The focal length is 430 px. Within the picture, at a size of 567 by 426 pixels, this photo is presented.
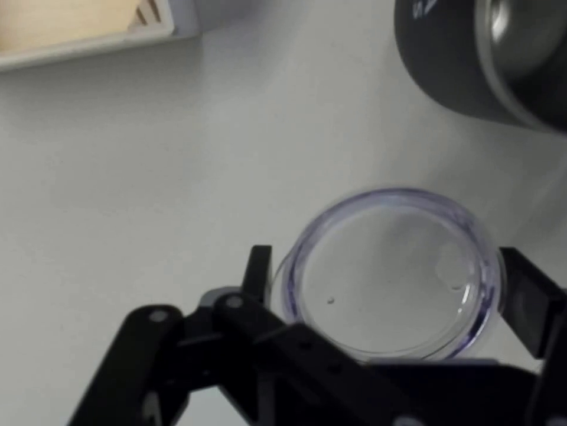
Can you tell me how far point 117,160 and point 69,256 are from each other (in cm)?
7.0

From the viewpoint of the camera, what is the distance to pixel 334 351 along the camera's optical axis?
0.294 ft

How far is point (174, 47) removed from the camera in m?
0.22

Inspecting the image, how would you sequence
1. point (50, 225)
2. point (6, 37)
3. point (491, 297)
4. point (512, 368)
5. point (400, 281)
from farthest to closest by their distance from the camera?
point (400, 281)
point (50, 225)
point (6, 37)
point (491, 297)
point (512, 368)

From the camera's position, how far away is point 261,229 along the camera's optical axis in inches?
10.22

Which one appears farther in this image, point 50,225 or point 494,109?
point 50,225

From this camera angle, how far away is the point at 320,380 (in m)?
0.08

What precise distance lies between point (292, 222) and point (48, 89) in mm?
146

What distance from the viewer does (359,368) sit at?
0.08 meters

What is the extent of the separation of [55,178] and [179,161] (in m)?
0.07

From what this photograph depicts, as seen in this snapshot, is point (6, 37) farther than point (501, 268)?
Yes

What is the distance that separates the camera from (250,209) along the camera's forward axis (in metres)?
0.26

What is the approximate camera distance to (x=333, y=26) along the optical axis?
21.7 centimetres

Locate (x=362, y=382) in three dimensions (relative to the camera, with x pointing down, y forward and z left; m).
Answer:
(0.031, 0.079, -0.015)

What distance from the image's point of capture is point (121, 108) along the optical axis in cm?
23.0

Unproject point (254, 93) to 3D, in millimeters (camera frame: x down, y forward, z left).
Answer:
(-63, 229, 15)

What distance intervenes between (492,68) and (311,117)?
0.393ft
